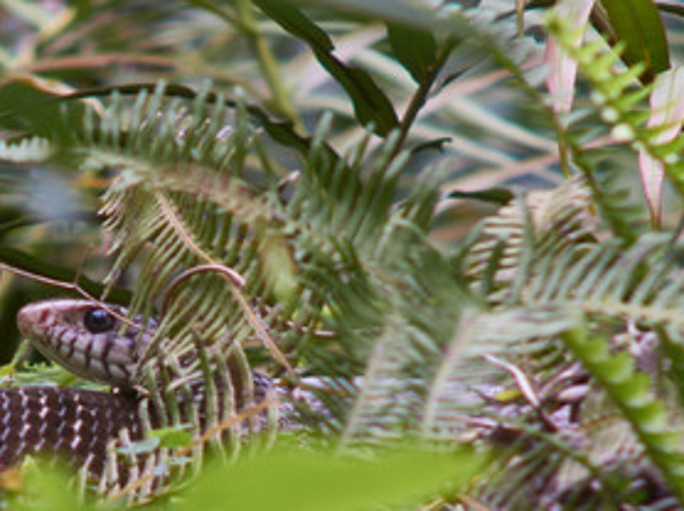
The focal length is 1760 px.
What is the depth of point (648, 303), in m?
0.709
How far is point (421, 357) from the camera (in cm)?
71.9
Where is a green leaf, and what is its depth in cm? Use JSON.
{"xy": [323, 487], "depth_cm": 45.1}
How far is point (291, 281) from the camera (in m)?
0.845
